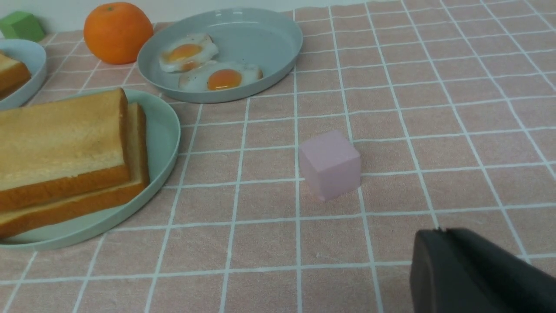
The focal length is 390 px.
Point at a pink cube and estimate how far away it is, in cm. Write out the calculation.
Location: (330, 162)
Edge pixels: (319, 135), (342, 194)
Apparent span = √((342 − 319)² + (194 − 135)²) = 63 px
Real span ≈ 4.7 cm
Depth = focal length × real span ÷ apparent span = 390 × 4.7 ÷ 63 = 29.1 cm
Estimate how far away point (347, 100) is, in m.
0.384
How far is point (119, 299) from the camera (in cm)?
25.5
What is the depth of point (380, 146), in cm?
33.3
